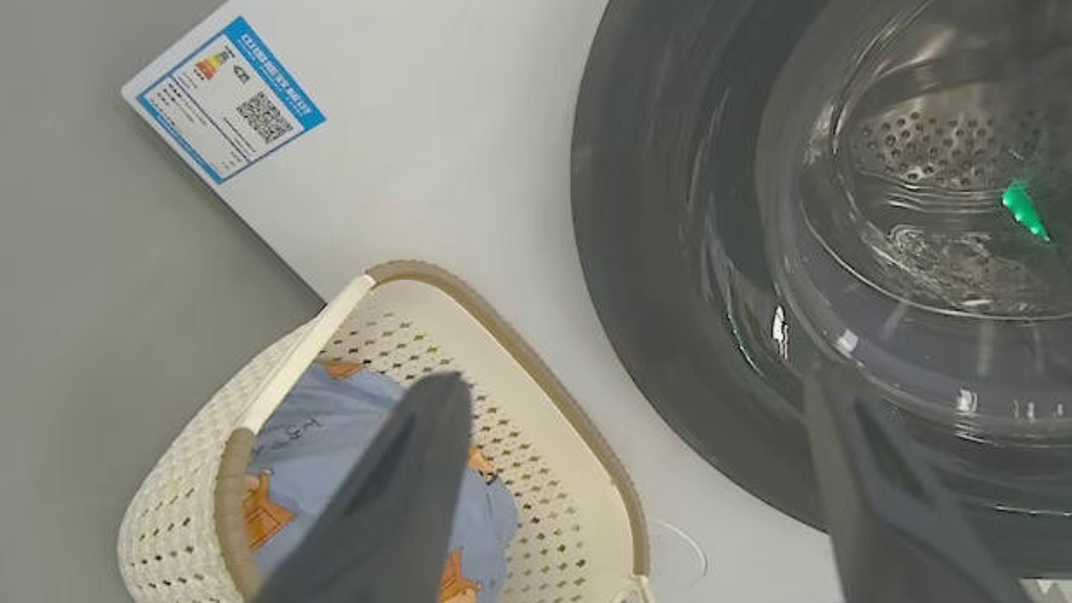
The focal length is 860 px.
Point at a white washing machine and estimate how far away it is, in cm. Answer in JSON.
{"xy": [1065, 28], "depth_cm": 40.1}
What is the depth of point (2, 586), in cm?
37.8
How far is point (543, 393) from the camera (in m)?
0.552
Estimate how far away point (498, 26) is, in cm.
40.3
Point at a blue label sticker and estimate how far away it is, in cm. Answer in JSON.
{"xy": [227, 101], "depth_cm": 46.1}
